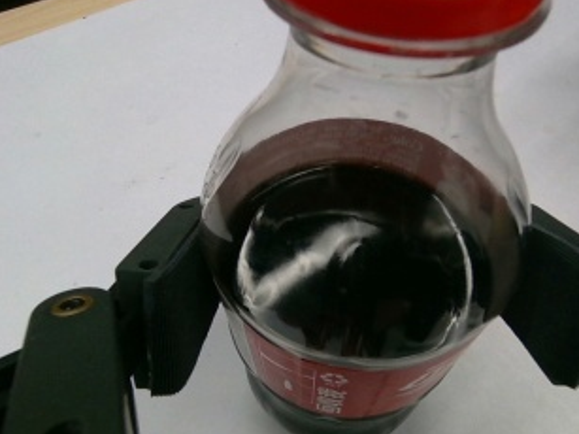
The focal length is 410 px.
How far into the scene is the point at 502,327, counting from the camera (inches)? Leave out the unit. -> 6.5
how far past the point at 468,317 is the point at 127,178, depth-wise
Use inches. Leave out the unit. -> 6.1
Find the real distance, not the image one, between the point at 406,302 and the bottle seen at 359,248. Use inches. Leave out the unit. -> 0.5
